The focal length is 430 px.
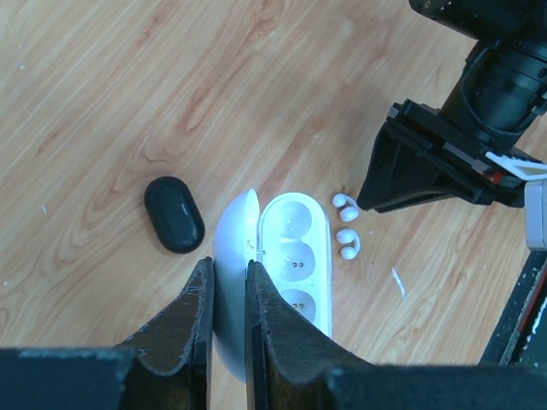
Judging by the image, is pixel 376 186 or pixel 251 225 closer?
pixel 251 225

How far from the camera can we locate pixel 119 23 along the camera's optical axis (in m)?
0.384

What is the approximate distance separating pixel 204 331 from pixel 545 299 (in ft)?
1.600

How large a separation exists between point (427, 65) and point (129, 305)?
15.34 inches

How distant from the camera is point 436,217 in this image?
44.5 cm

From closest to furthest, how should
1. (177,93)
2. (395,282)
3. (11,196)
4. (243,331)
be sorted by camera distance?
(243,331)
(11,196)
(177,93)
(395,282)

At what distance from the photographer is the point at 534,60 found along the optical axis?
0.915 feet

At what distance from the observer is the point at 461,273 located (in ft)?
1.450

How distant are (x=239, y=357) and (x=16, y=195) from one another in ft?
0.936

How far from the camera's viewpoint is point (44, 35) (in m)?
0.361

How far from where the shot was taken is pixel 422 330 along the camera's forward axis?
1.368 feet

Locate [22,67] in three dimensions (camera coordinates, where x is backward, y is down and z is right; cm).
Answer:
(-35.1, -11.8, -21.5)

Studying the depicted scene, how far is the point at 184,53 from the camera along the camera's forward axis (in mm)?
397

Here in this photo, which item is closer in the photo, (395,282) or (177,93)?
(177,93)

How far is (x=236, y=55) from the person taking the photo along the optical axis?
16.27 inches

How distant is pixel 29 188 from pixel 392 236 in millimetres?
330

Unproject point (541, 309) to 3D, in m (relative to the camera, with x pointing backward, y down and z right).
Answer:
(-0.463, 0.109, 0.276)

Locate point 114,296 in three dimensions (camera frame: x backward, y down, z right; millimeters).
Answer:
(-339, 75, -131)

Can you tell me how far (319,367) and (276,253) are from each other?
83 millimetres

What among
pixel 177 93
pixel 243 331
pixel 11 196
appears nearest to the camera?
pixel 243 331

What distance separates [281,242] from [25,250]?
0.878 ft

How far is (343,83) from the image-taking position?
1.452 ft

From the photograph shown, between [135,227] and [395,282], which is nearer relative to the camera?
[135,227]
